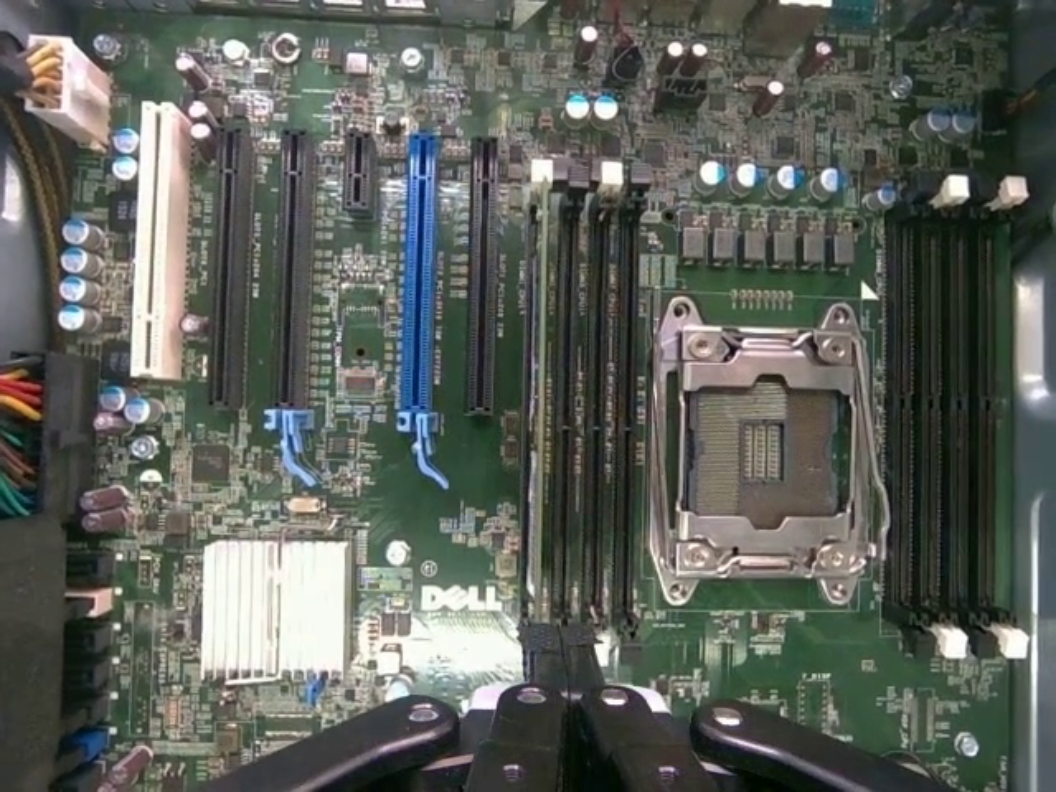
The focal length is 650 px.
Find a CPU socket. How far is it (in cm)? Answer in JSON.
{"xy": [764, 461], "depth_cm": 21.9}
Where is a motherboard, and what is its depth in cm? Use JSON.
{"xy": [599, 314], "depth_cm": 21.8}
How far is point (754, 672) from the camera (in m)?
0.219
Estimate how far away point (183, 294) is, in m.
0.211
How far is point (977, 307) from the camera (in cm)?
22.4
